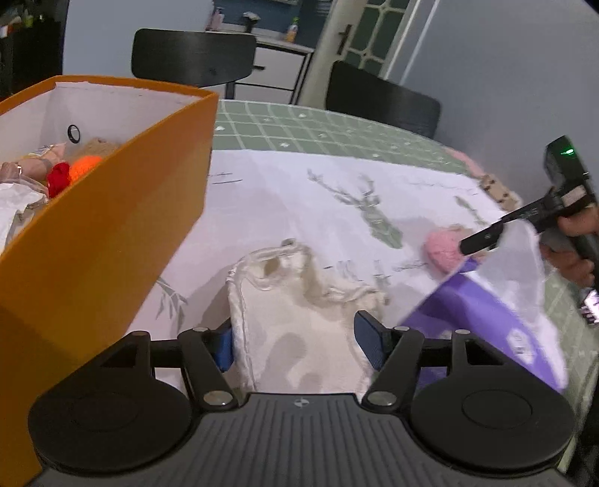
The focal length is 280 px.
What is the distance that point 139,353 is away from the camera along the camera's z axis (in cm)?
7.4

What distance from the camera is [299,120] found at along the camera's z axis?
500mm

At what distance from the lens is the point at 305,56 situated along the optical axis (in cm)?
162.0

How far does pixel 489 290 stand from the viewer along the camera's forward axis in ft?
0.53

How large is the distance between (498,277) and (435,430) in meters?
0.16

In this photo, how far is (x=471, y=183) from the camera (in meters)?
0.61

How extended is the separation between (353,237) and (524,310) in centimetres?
18.7

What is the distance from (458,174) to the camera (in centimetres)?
61.6

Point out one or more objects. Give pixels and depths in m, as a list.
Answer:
- orange box [105, 232]: 0.102 m
- purple tissue pack [498, 319]: 0.145 m
- cream drawstring pouch [299, 319]: 0.189 m

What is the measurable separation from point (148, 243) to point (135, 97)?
136 mm

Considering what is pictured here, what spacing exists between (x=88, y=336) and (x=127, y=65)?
5.938 feet

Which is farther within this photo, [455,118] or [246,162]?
[455,118]

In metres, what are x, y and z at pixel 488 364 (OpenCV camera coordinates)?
(0.061, 0.037, 0.071)

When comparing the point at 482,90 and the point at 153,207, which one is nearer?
the point at 153,207

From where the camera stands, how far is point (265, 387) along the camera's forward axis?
0.501ft

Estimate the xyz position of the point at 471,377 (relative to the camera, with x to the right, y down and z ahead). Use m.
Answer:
(0.046, 0.034, 0.059)

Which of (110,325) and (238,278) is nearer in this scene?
(110,325)

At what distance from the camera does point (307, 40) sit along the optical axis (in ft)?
5.38
